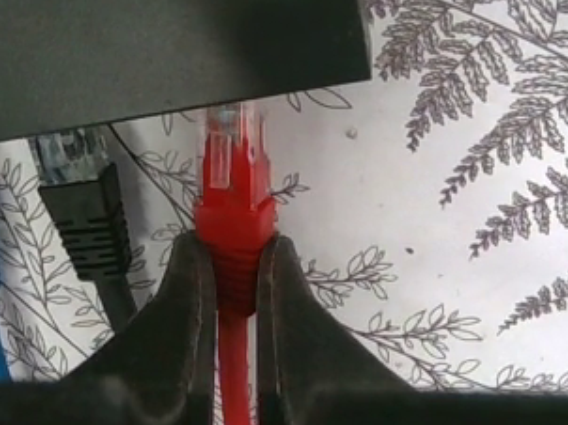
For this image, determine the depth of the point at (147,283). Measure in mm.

roughly 160mm

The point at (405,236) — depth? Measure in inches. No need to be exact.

roughly 6in

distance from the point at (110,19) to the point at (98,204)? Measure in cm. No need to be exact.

roughly 4cm

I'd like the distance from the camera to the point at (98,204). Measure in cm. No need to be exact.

roughly 14cm

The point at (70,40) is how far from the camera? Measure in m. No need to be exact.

roughly 0.11m

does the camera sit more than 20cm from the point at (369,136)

no

